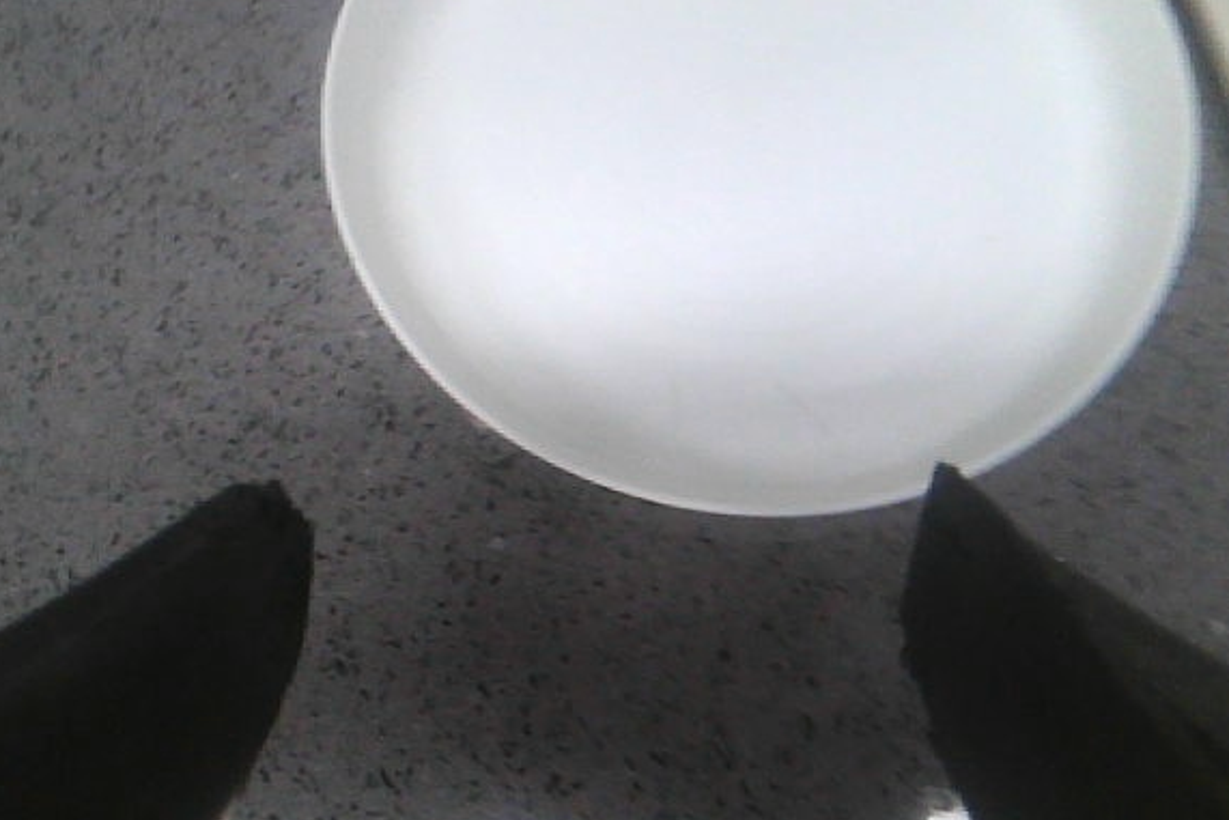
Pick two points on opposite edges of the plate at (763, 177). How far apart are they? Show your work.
True size ≈ 18.7 cm
Opposite edges: (330, 185), (1193, 185)
Size in the image = 1193 - 330 = 863 px
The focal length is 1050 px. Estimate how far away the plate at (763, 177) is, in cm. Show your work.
Depth = focal length · true size / size in the image = 1050 · 18.7 / 863 = 22.8 cm
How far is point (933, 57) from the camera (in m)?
0.25
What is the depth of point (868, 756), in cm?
20.1
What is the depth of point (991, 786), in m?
0.09
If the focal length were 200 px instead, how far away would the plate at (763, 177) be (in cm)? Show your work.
Depth = focal length · true size / size in the image = 200 · 18.7 / 863 = 4.3 cm
